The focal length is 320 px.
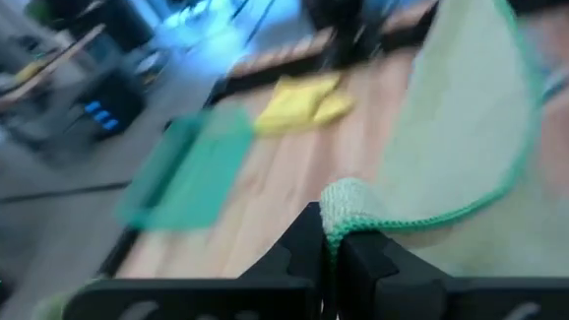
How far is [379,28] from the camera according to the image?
24.89 inches

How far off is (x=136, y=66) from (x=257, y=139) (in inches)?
142.11

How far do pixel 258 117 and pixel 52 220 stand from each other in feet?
8.878

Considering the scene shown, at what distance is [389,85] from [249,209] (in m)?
0.324

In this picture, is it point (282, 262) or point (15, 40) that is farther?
point (15, 40)

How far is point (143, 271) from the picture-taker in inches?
20.12

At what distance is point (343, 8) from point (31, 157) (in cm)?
423.5

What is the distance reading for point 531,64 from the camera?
1.465 ft

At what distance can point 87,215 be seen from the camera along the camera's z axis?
7.888ft

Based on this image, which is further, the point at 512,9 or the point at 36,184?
the point at 36,184

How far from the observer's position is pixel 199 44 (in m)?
3.759

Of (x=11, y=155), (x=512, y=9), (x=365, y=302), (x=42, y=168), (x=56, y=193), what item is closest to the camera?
(x=365, y=302)

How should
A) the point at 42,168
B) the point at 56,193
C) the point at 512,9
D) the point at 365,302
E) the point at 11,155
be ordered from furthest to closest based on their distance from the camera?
the point at 11,155, the point at 42,168, the point at 56,193, the point at 512,9, the point at 365,302

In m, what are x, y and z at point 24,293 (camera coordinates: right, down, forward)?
(-1.663, 0.856, 2.058)

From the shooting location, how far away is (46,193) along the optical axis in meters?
2.981

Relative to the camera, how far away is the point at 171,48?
12.839 ft

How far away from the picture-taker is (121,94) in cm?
322.6

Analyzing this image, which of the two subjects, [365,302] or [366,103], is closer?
[365,302]

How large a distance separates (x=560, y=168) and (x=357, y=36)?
41.1 centimetres

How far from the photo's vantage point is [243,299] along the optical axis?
3.5 centimetres

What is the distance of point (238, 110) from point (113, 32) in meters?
3.693

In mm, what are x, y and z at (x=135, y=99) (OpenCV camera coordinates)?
(-1537, -620, 3313)

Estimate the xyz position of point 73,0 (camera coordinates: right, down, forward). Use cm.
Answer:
(-217.7, -164.6, 330.9)
